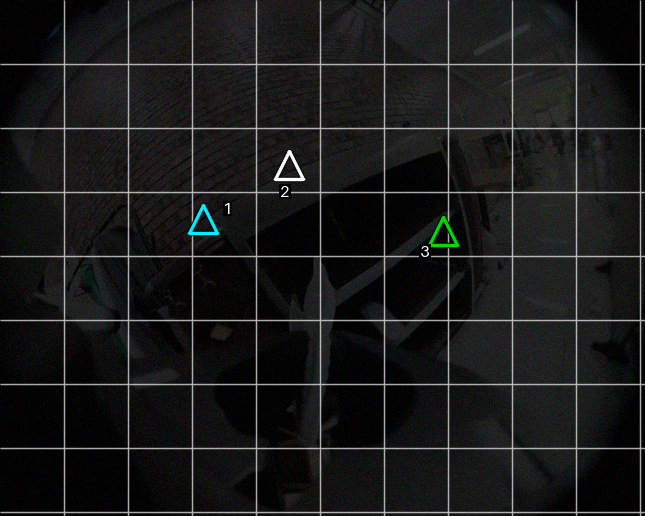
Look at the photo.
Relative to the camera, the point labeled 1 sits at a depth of 68.1 cm.
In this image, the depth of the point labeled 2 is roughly 77.3 cm.
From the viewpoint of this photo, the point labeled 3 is 62.7 cm away.
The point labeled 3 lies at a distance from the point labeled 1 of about 123.9 cm.
